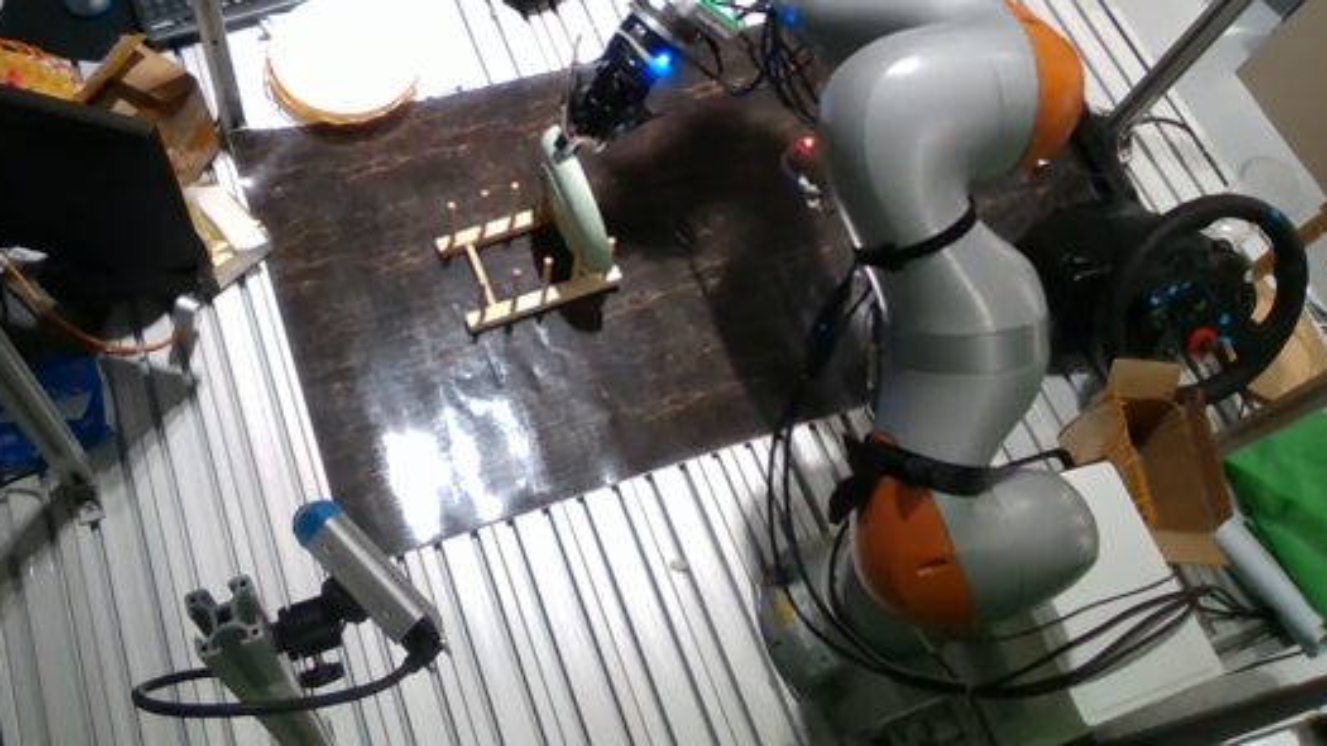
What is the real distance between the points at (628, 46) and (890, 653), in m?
0.689
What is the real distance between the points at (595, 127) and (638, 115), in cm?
5.4
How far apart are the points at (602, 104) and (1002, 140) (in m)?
0.499
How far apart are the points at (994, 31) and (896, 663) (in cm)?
62.2
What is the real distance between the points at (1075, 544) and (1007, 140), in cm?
35.6
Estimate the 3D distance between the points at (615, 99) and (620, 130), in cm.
4.3
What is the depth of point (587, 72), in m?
1.275
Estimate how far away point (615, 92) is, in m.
1.290
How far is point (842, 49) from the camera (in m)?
1.050
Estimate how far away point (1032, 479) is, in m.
1.006
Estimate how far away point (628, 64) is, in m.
1.265
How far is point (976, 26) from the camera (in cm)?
92.4
